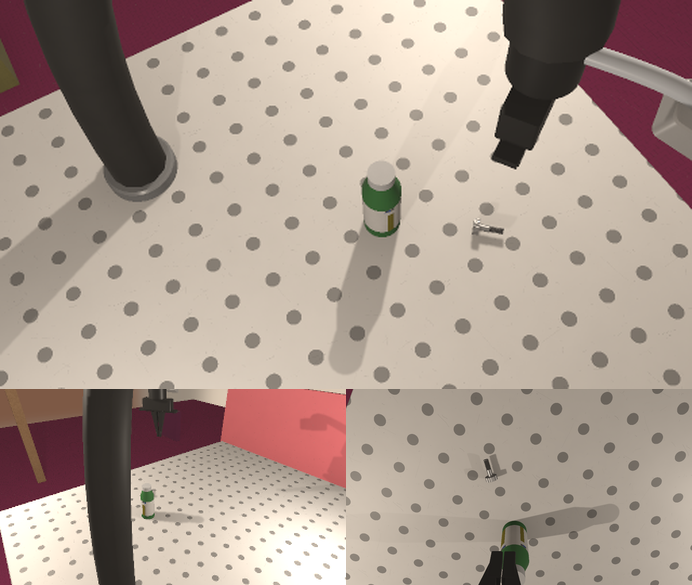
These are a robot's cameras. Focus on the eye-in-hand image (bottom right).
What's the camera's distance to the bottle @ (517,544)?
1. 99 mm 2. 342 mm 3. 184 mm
2
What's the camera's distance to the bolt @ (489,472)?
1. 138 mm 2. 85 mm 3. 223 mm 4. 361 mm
4
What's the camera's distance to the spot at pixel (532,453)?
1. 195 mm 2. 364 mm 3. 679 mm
2
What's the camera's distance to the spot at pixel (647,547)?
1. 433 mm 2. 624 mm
1
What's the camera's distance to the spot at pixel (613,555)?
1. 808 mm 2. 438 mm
2
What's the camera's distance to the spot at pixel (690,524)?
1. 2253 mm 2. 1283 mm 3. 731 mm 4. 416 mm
4
